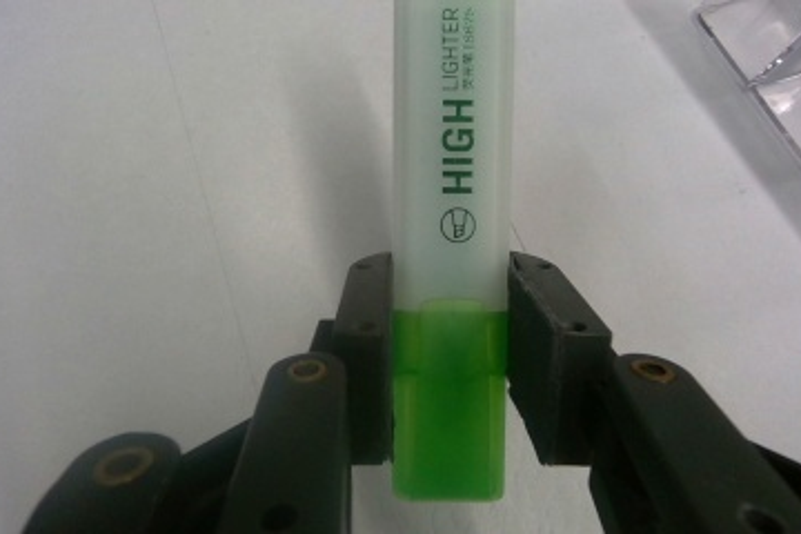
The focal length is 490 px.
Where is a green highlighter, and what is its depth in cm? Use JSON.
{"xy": [450, 34], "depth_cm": 8.0}
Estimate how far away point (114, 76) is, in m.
0.169
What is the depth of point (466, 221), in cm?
8.1
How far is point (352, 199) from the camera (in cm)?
16.1
